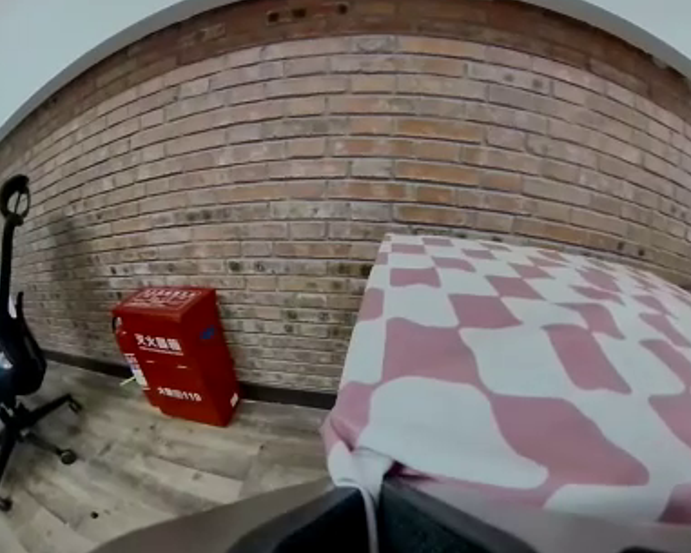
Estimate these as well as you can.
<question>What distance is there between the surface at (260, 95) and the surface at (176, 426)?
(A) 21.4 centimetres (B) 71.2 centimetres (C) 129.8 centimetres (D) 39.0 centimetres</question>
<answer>(C) 129.8 centimetres</answer>
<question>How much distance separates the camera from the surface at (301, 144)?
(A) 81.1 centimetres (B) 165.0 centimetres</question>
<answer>(A) 81.1 centimetres</answer>
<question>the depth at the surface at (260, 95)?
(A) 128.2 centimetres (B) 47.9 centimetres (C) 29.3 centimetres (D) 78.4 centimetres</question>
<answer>(D) 78.4 centimetres</answer>
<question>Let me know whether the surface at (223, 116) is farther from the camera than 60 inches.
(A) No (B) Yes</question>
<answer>(A) No</answer>
